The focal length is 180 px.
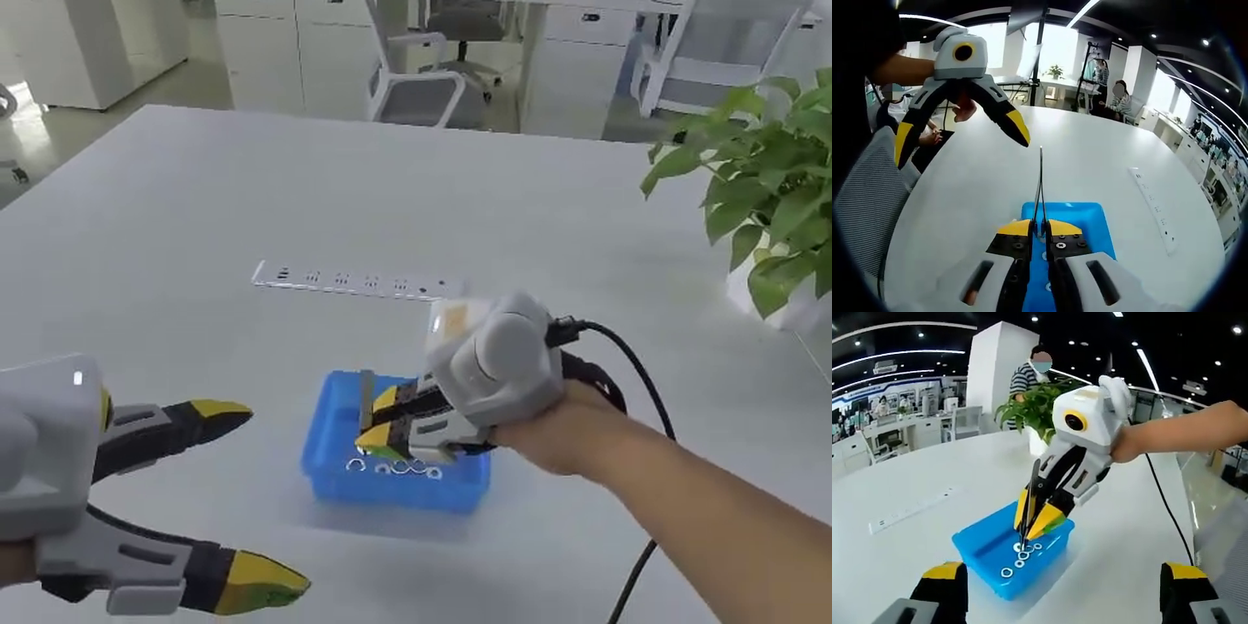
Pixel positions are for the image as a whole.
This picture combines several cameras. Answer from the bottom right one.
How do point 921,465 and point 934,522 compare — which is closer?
point 934,522

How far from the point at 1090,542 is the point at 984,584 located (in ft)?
0.676

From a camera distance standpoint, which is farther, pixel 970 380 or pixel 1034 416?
pixel 970 380

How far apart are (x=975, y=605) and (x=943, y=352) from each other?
19.889 feet

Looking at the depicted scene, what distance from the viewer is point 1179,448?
21.5 cm

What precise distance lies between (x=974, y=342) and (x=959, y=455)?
368.0cm

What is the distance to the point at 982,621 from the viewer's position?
157 mm

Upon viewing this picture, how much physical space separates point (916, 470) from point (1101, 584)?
0.696 metres

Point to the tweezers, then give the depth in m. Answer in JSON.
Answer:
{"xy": [1029, 496], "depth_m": 0.206}

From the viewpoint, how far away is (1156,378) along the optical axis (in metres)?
4.378

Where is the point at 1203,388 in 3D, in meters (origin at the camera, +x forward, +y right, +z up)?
(3.337, 4.731, 2.607)

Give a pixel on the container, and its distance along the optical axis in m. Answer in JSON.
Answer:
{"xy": [986, 544], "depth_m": 0.284}

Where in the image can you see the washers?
(1019, 563)

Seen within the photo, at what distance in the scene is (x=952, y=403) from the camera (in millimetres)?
3050

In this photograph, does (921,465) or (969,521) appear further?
(921,465)

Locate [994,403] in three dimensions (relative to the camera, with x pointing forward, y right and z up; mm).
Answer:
(3029, -829, 1165)

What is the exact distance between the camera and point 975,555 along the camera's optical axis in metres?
0.262

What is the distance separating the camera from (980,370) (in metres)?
3.048

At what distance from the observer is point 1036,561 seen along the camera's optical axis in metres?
0.219

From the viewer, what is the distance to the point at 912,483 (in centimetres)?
48.4
